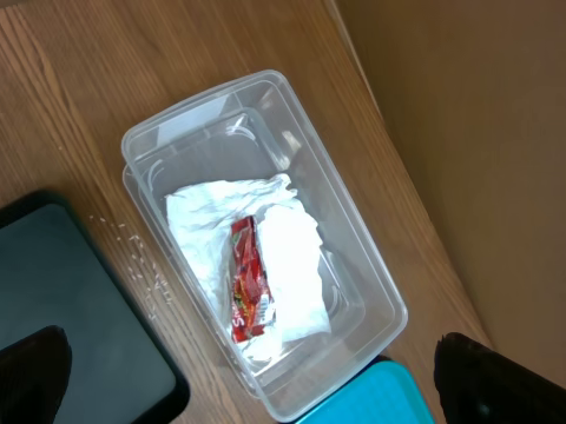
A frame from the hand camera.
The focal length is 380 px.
Camera distance of the spot at column 285, row 185, in inches? Answer in a sentence.
=> The depth is 18.3 inches.
How much deeper does the spot at column 379, row 100 sit in the image than the spot at column 316, row 213, in inches? Tell me briefly.
=> Estimated 4.2 inches.
How far apart, point to point, are the spot at column 379, row 100 and the spot at column 389, row 92, in inches? Answer in a sentence.
=> That's roughly 1.0 inches.
Depth comparison between the spot at column 521, row 77 and the spot at column 389, row 92: which is farther? Answer in a sentence.
=> It's the spot at column 389, row 92.
How far is the spot at column 373, row 344 from where the picture was taken, in inches? Tell me briefly.
=> 16.9 inches.
